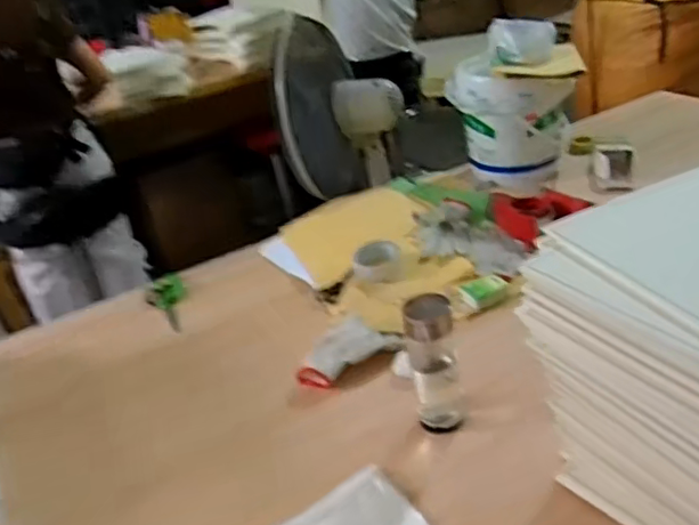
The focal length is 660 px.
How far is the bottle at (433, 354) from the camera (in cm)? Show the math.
Edge pixels: (424, 293), (442, 431)
Actual span ≈ 18.1 cm
Span in the image = √((442 − 424)² + (431 − 293)²) = 139 px
Depth = focal length × actual span ÷ span in the image = 660 × 18.1 ÷ 139 = 85.9 cm
